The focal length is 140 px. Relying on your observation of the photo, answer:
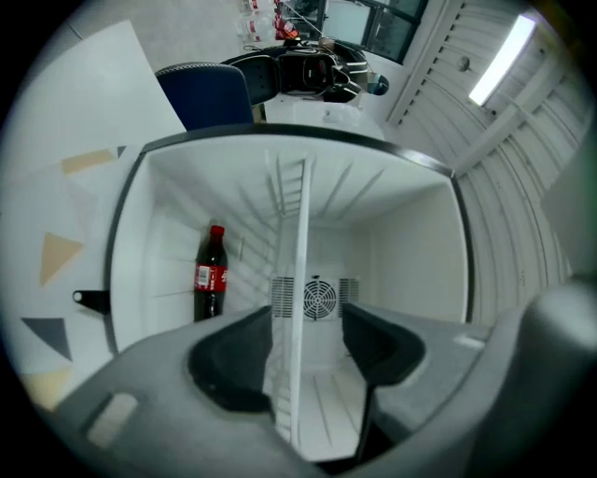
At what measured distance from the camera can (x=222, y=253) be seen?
0.272 m

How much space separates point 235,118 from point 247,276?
1.917ft

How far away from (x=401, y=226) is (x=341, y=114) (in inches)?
121.47

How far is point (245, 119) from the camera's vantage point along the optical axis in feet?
1.479

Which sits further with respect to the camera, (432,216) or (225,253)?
(225,253)

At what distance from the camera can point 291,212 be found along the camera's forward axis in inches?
11.55

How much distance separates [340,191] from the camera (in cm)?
21.3

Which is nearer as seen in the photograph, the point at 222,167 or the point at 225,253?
the point at 222,167

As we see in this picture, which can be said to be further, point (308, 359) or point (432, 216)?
point (308, 359)

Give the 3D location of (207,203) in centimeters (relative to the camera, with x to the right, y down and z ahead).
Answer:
(-18.4, -6.7, 24.0)

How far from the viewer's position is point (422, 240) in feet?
0.618

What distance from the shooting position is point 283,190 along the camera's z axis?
21.8cm

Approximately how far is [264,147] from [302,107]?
2979mm

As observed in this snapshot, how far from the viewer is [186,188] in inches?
7.22

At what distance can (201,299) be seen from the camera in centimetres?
23.1

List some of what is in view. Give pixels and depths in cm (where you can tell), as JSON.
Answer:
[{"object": "cola bottle", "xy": [211, 273], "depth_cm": 23.6}, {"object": "thin white bar", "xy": [300, 271]}]

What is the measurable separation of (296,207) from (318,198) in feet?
0.178

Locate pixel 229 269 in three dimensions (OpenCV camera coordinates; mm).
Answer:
(-164, 71, 290)
